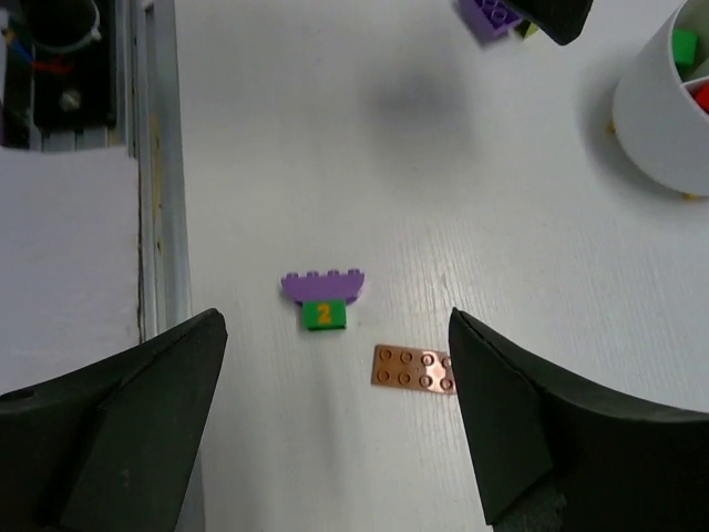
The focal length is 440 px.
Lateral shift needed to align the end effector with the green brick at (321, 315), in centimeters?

Left: 1.9 cm

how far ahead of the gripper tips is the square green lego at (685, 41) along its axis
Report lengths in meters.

Approximately 0.283 m

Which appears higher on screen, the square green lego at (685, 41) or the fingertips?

The square green lego at (685, 41)

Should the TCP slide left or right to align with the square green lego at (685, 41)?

Right

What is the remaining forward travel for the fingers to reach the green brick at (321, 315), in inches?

Approximately 4.0 in

